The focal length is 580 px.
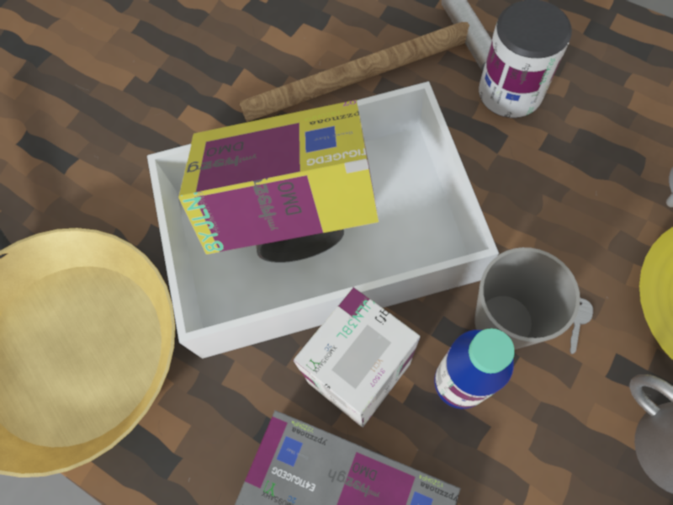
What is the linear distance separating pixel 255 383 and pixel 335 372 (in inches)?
6.08

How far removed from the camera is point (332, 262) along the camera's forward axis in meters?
0.61

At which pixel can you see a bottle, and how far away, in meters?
(474, 368), 0.431 meters

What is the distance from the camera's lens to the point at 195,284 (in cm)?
61.1

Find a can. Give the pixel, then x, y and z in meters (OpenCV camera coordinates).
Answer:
[523, 57], at (0.185, -0.193, 0.569)

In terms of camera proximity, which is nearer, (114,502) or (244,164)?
(244,164)

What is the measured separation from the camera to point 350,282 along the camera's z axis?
0.60m

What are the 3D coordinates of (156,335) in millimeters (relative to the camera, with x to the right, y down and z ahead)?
(-185, 85, 592)

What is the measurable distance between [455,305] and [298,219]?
197mm

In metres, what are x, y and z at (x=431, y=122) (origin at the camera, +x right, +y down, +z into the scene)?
(0.100, -0.137, 0.609)

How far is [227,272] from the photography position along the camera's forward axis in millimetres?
613

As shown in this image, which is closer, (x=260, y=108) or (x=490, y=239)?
(x=490, y=239)

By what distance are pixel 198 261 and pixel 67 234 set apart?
0.14 meters

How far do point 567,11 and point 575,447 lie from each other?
51.8 centimetres

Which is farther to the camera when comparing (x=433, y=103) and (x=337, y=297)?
(x=433, y=103)

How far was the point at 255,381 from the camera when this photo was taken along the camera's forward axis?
1.880ft

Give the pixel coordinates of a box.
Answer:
[278,178]

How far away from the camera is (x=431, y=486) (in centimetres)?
49.4

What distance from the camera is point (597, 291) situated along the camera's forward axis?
587mm

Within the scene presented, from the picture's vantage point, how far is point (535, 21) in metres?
0.58
